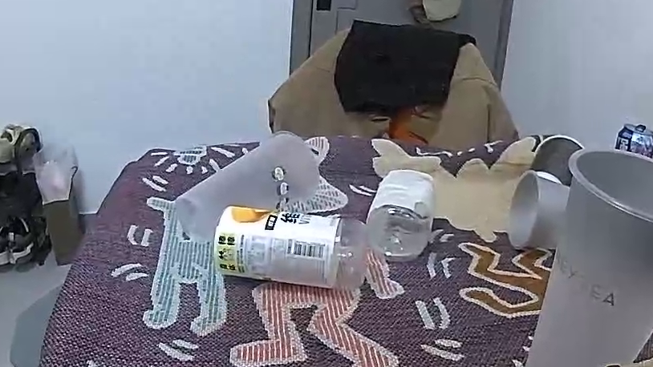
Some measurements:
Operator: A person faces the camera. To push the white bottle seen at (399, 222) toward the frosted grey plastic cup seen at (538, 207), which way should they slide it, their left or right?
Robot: left
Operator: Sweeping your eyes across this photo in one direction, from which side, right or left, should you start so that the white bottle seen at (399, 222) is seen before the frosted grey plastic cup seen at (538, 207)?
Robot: left
